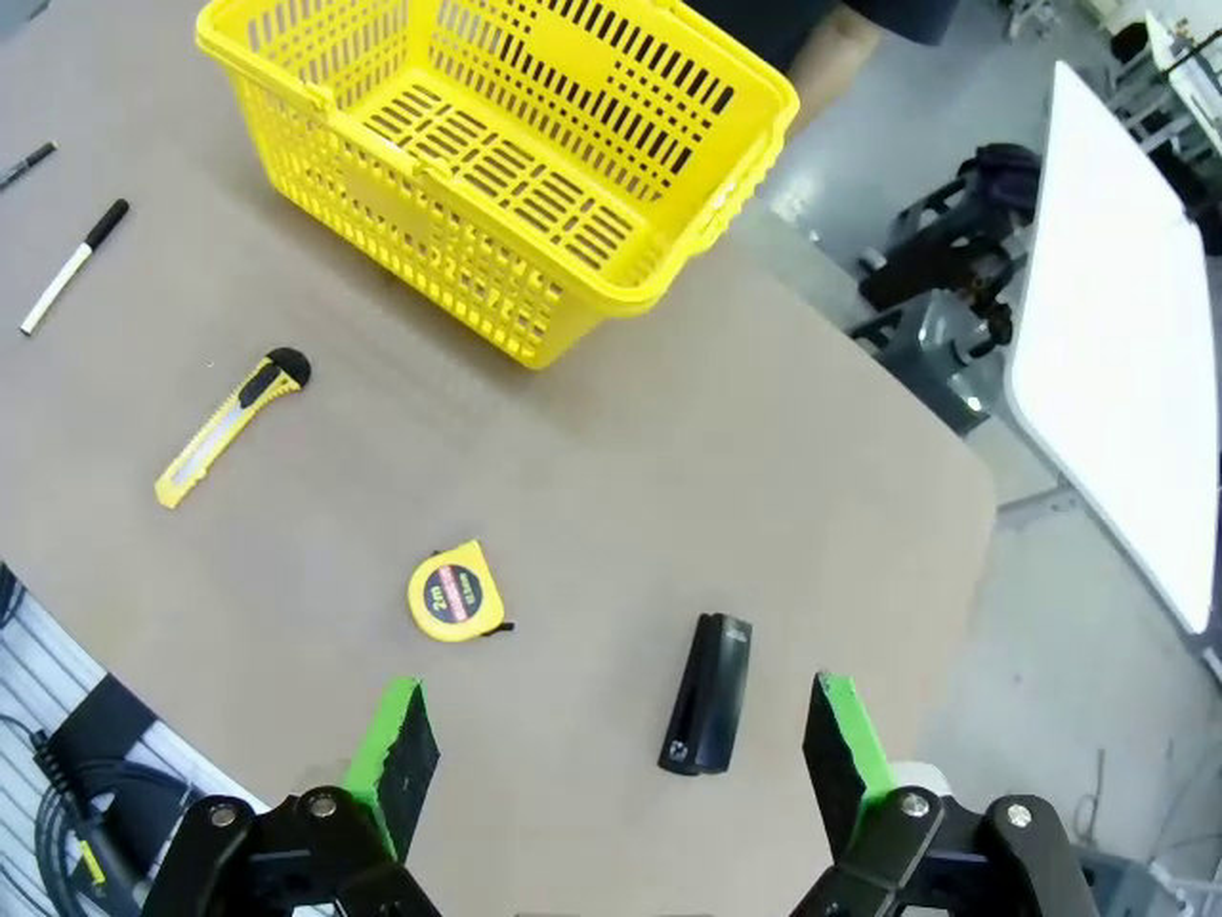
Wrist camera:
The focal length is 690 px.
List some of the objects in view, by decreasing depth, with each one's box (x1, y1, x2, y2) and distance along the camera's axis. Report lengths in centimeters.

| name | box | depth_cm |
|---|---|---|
| white table | [1006, 63, 1218, 632] | 70.2 |
| yellow plastic basket | [197, 0, 798, 369] | 51.2 |
| black stapler | [659, 613, 752, 776] | 42.2 |
| yellow tape measure | [407, 541, 514, 642] | 41.5 |
| yellow utility knife | [155, 348, 311, 508] | 41.5 |
| white table | [0, 0, 995, 917] | 40.5 |

